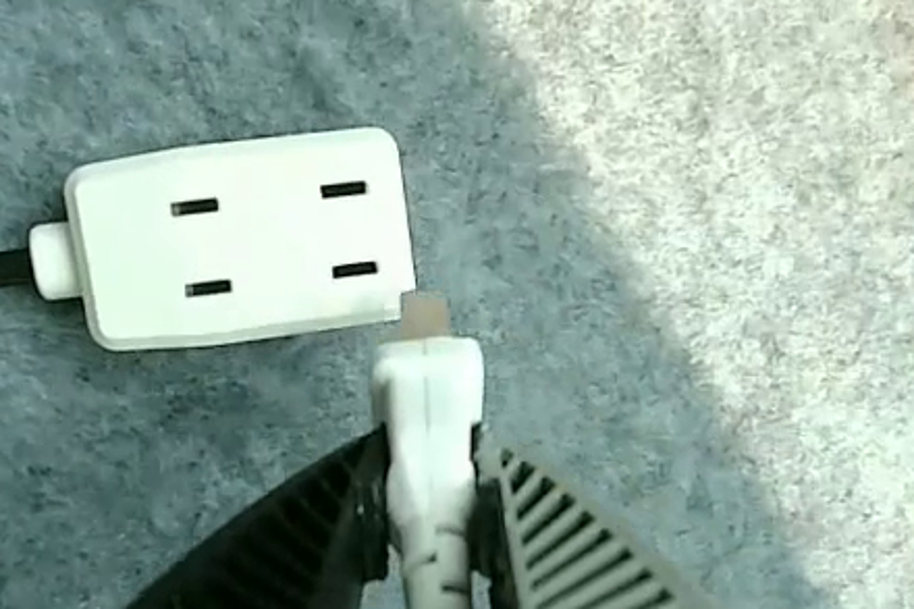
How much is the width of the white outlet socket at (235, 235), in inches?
1.2in
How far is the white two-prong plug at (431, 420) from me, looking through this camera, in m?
0.123m
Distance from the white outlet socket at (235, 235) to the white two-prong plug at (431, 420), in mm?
43mm
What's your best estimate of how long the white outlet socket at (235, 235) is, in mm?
59mm
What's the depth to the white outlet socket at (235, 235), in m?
0.140m
